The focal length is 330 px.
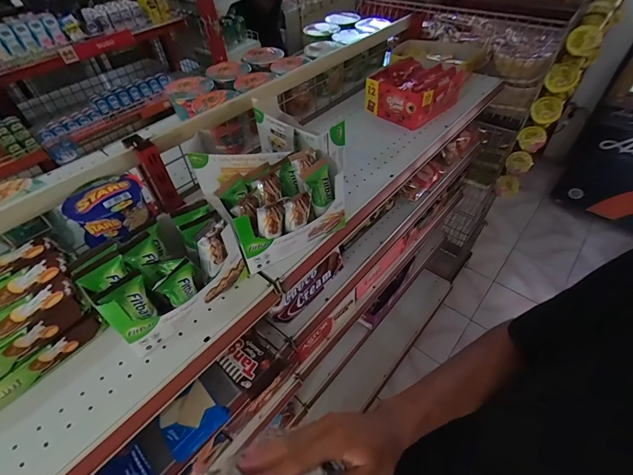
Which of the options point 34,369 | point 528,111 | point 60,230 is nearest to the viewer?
point 34,369

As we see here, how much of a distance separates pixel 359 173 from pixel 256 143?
25.3cm

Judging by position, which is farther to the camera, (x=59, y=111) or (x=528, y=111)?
(x=59, y=111)

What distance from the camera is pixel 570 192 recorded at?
6.194 ft

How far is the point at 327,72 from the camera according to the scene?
0.85m

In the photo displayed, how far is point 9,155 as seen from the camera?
1364 millimetres

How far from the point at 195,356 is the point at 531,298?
1790mm

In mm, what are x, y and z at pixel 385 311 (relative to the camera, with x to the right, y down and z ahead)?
(235, 252, 1107)

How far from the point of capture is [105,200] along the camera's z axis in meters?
0.47

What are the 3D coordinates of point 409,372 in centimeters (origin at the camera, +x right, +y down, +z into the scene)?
(42.7, 61.9, 148.9)

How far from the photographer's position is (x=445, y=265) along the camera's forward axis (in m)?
1.72

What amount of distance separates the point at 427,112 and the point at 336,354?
75.4 centimetres

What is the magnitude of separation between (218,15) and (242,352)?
1.70 meters

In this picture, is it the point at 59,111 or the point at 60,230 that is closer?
the point at 60,230

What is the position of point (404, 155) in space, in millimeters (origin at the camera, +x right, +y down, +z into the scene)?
(190, -178, 704)

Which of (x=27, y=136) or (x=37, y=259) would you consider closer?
(x=37, y=259)

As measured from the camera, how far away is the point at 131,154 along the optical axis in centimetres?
52.3

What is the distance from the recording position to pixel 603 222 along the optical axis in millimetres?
1866

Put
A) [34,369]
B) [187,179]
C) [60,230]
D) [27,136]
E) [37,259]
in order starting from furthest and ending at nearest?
[27,136] → [187,179] → [60,230] → [37,259] → [34,369]

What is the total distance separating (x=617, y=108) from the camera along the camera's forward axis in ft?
5.25

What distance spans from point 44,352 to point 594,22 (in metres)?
1.29

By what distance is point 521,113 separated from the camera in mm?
1020

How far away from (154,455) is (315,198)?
49.0 cm
